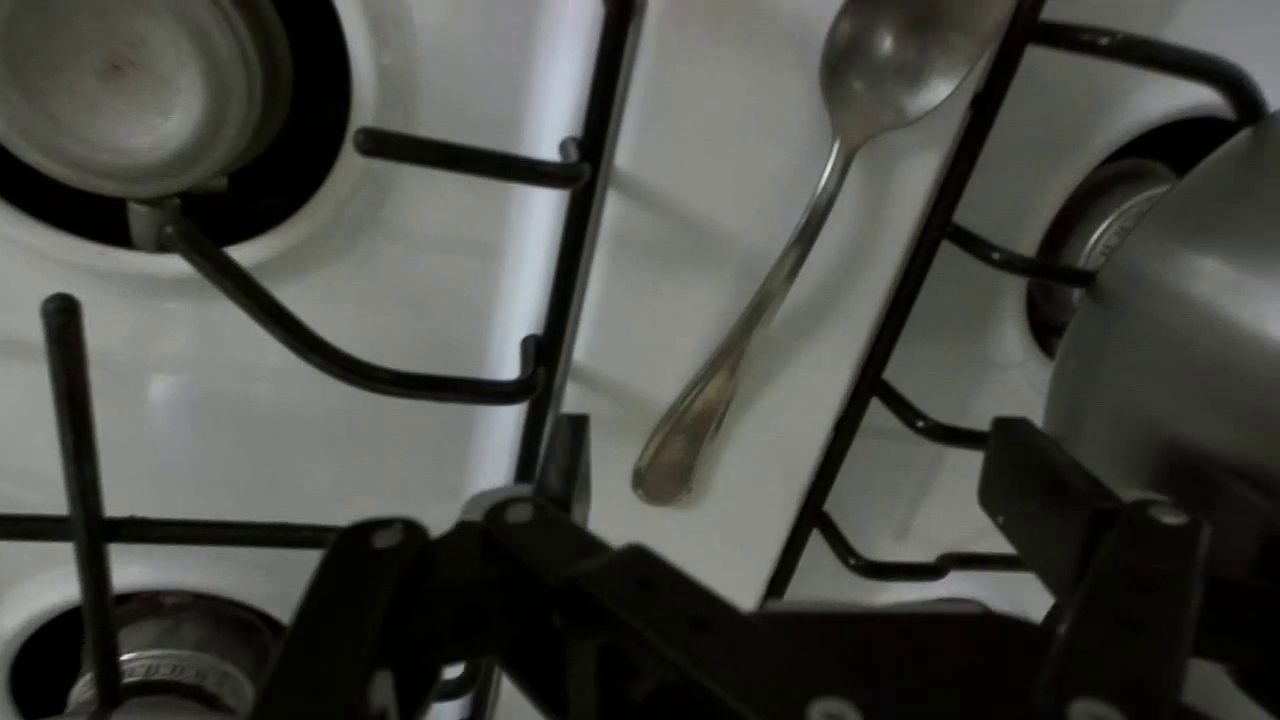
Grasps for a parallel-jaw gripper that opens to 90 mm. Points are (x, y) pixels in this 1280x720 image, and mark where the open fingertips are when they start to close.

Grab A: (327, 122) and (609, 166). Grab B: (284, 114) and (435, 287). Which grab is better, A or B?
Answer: A

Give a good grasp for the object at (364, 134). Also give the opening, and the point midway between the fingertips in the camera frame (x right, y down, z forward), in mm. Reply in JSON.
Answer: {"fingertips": [[469, 190], [485, 75]], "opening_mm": 29, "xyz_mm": [-42, -57, 184]}

